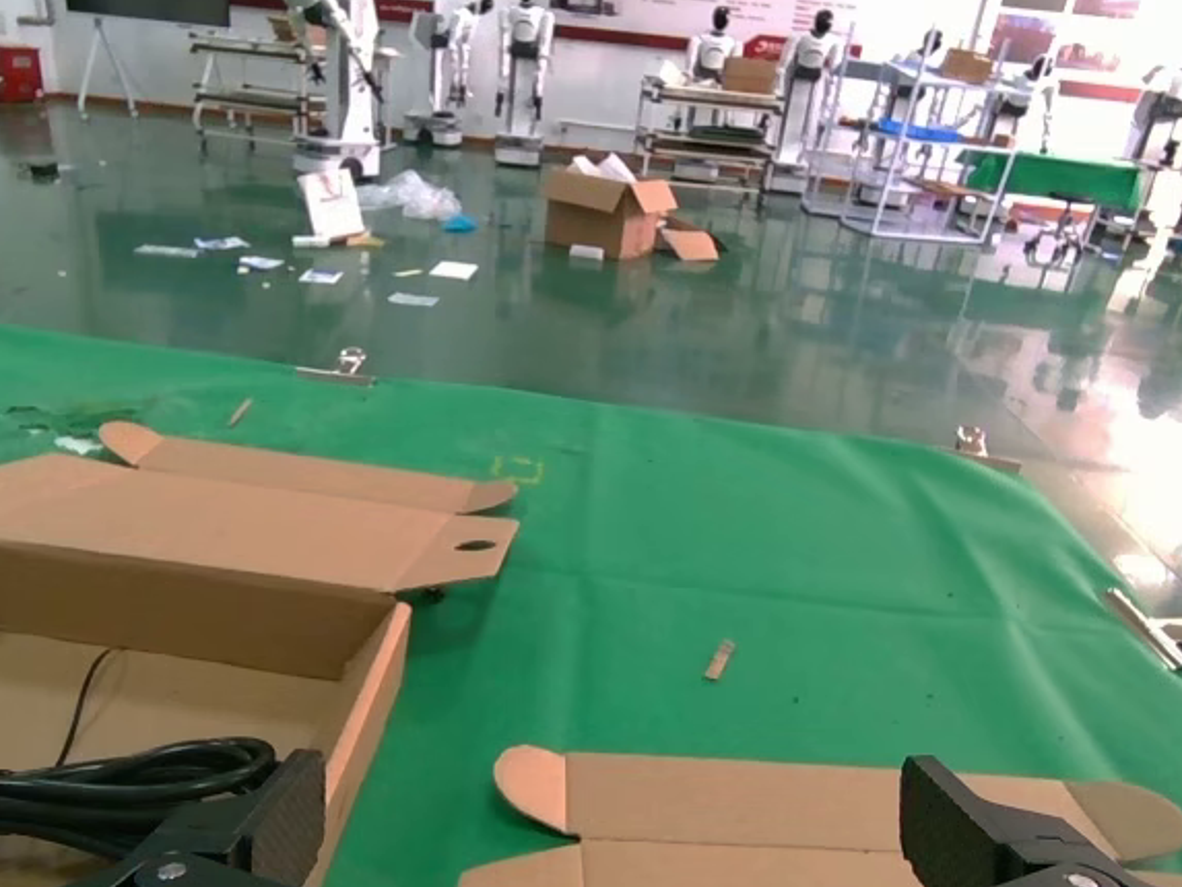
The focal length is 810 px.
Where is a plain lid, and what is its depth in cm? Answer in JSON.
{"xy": [151, 452], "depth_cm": 58.0}
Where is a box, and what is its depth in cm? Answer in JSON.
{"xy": [595, 211], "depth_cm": 414.5}
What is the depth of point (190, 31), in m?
5.792
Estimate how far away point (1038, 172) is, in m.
4.586
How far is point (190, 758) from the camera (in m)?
0.314
